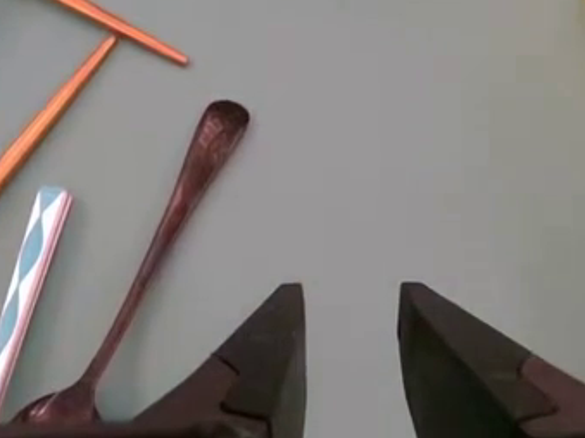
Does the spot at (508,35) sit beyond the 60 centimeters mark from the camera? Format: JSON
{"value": false}

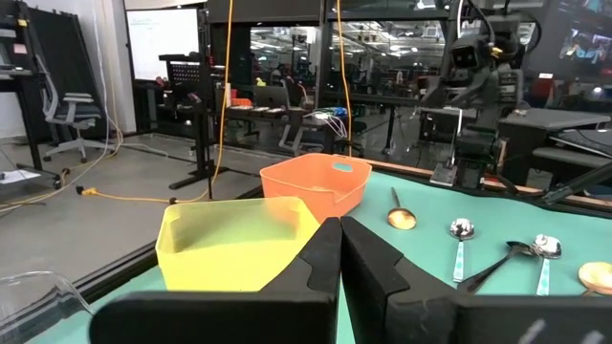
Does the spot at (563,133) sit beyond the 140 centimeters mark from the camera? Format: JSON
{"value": false}

